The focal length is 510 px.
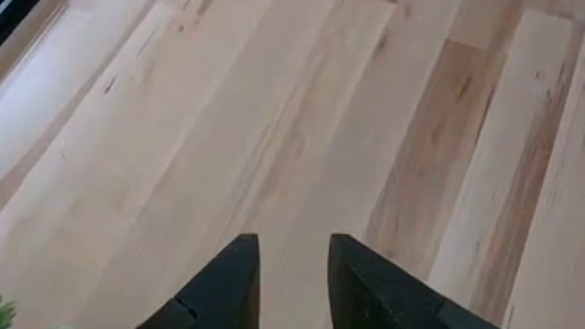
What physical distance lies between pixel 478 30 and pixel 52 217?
327mm

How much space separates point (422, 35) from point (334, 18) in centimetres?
6.7

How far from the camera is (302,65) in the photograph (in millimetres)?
376

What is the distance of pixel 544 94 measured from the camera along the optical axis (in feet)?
1.177

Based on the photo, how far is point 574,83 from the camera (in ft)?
1.190

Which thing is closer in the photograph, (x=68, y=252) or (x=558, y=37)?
(x=68, y=252)

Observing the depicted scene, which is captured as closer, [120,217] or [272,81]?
[120,217]

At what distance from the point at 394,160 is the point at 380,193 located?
1.02 inches

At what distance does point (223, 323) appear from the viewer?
0.066m

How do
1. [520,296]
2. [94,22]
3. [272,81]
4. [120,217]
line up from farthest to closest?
[94,22], [272,81], [120,217], [520,296]

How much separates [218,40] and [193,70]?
0.107ft

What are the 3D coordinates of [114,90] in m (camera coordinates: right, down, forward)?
(-0.132, -0.054, 0.370)

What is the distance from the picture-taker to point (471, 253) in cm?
30.9

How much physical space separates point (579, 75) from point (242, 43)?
0.237 m

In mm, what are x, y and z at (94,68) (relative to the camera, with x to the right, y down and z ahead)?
(-152, -73, 380)

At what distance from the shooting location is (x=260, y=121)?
35.5cm

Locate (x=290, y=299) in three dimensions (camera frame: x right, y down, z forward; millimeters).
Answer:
(-2, 79, 298)

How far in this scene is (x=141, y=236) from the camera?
1.042 ft

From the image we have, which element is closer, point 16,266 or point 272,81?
point 16,266

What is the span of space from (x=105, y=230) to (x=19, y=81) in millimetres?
149

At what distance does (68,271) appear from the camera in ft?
1.010

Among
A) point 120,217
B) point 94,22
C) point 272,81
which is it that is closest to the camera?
point 120,217

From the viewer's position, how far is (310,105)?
0.360 m
